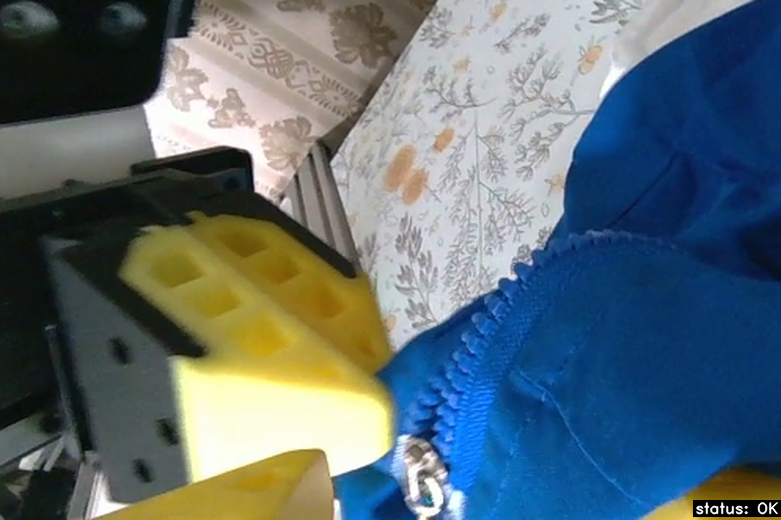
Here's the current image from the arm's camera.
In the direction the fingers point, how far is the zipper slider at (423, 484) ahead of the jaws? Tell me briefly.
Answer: About 0.01 m, forward only.
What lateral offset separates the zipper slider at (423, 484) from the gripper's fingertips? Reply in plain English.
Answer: 0.01 m left to line up with the zipper slider at (423, 484).
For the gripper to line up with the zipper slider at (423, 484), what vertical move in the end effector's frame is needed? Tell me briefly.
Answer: 0.01 m down in the wrist view.
